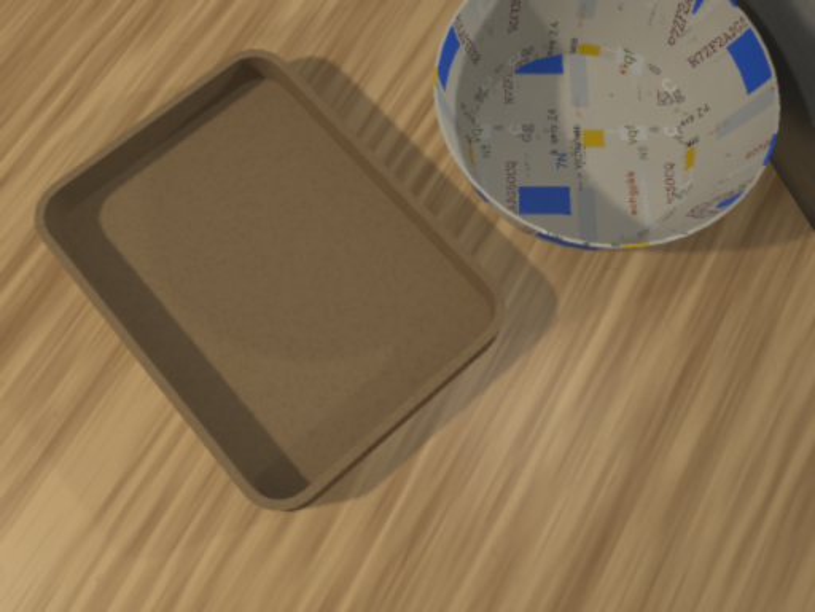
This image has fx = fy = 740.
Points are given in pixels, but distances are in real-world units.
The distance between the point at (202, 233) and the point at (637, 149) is 0.182 metres.
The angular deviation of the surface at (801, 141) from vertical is 0 deg.
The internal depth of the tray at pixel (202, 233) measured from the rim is 0.016 metres.
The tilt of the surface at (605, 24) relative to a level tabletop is 67 deg.
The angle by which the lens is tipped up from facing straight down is 16 deg.
